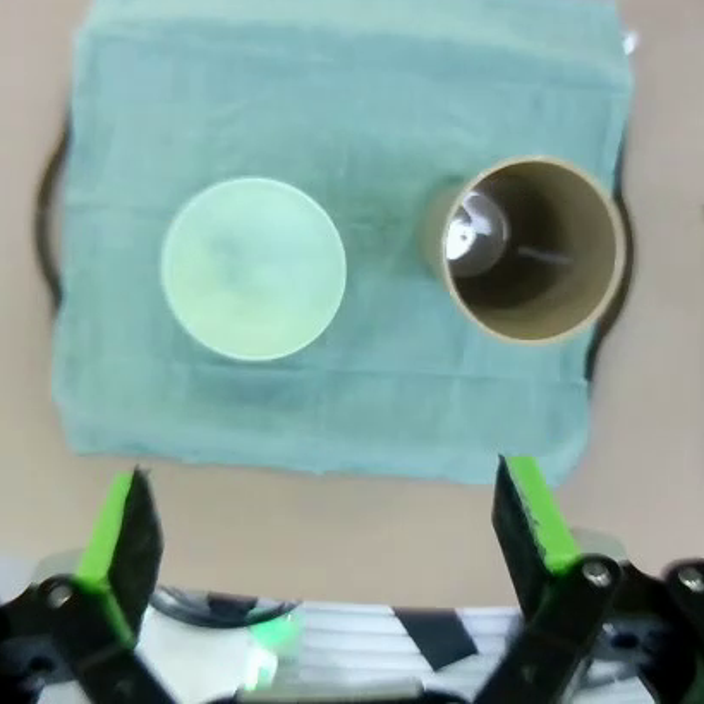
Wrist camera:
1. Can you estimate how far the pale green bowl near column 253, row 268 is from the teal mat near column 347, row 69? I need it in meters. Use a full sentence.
The real-world distance between the teal mat near column 347, row 69 and the pale green bowl near column 253, row 268 is approximately 0.148 m.
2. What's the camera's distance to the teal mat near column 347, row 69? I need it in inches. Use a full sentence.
The teal mat near column 347, row 69 lies at roughly 15.9 in from the camera.
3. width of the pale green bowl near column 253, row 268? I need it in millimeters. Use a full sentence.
The physical width of the pale green bowl near column 253, row 268 comes out to 117 mm.
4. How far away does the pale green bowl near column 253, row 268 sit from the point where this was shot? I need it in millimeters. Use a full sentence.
The pale green bowl near column 253, row 268 lies at roughly 397 mm from the camera.
